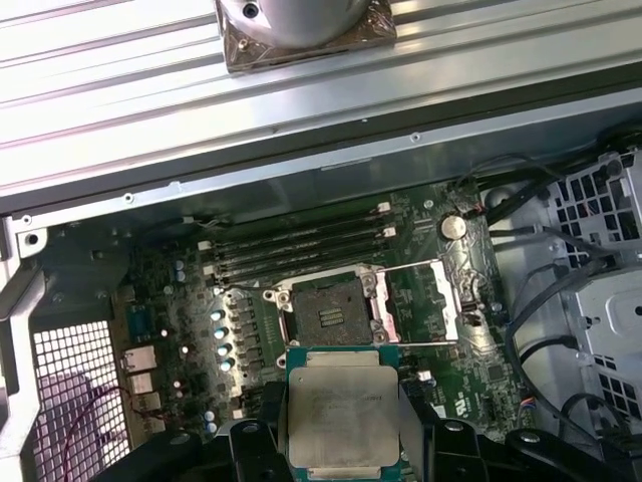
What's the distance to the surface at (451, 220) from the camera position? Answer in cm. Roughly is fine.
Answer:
33 cm.
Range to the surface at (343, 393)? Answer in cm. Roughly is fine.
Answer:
15 cm.
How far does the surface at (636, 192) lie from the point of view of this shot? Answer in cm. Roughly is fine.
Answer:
25 cm.
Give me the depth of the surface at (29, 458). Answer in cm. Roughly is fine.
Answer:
19 cm.
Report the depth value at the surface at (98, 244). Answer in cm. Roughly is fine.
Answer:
25 cm.
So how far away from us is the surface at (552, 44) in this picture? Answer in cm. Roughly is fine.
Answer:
35 cm.
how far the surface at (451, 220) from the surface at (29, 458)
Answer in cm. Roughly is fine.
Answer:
31 cm.
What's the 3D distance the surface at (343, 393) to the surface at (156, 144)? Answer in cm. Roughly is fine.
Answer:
30 cm.
